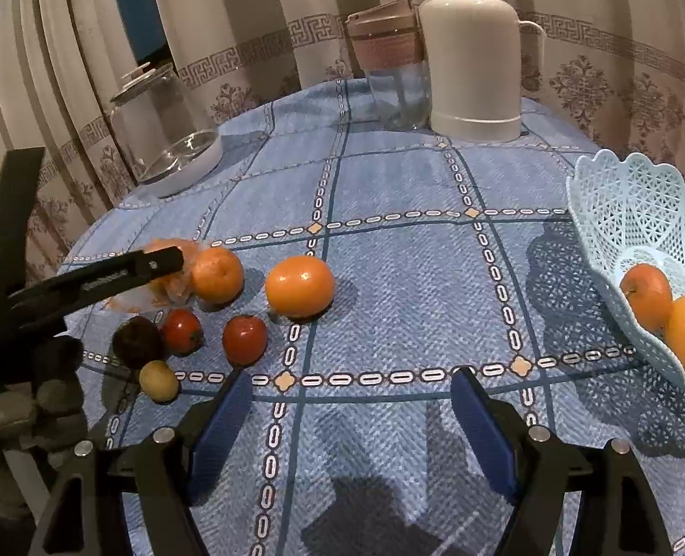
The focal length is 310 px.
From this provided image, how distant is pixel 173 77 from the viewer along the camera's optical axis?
1.057 ft

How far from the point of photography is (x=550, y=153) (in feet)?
0.882

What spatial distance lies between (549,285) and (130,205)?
0.552 m

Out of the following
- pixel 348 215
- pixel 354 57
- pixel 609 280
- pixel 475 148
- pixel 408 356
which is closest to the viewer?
pixel 609 280

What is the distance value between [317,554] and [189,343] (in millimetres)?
147

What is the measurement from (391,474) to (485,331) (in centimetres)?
9.0

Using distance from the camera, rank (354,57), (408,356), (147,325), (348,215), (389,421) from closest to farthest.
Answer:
(389,421) < (408,356) < (147,325) < (348,215) < (354,57)

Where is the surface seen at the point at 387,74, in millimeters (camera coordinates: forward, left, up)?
(322, -54, 255)

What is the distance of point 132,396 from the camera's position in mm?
171

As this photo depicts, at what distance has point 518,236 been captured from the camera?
0.198 meters

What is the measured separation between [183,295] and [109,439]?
0.124m

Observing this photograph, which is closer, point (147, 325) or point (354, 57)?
point (147, 325)

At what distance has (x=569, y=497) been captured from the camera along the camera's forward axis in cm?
8.2

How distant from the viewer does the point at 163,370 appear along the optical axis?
0.161 m

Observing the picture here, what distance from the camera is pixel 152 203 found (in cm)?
39.7

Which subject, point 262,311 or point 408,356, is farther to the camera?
point 262,311

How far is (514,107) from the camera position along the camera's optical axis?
11.26 inches

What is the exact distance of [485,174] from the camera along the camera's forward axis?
0.827 feet

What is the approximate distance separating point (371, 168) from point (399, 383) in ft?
0.721

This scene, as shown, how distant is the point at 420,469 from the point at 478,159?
10.95 inches

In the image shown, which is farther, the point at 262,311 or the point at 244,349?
the point at 262,311

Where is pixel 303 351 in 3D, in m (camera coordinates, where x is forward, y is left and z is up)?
(0.173, 0.023, -0.042)

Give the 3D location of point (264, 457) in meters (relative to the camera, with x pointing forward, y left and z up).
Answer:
(0.132, 0.040, -0.089)
